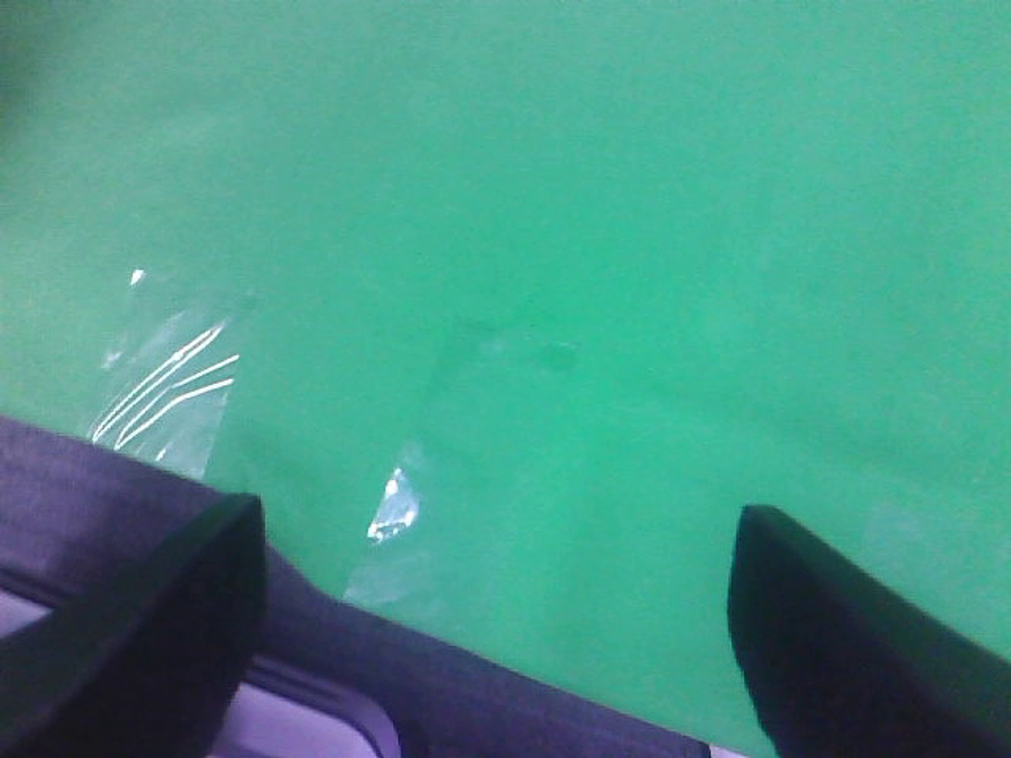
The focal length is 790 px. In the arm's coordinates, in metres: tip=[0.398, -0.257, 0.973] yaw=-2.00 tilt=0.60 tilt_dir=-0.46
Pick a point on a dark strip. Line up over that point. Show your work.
Dark strip: pixel (397, 695)
Spot straight below the gripper: (482, 546)
Error right in the picture ~ -0.034 m
Error up in the picture ~ -0.060 m
Picture right, in the arm's axes = (cos(yaw), sin(yaw)) = (cos(-2.00), sin(-2.00)) = (-0.416, -0.909)
Picture up, in the arm's axes = (-sin(yaw), cos(yaw)) = (0.909, -0.416)
Move = error right * picture right + error up * picture up = -0.034 * (-0.416, -0.909) + (-0.060) * (0.909, -0.416) = (-0.040, 0.056) m
New position = tip + move = (0.398, -0.257) + (-0.040, 0.056) = (0.358, -0.201) m
Distance to move = sqrt((-0.040)**2 + 0.056**2) = 0.069 m
Lined up before moving (within 0.02 m)? 0.069 >= 0.02, so no
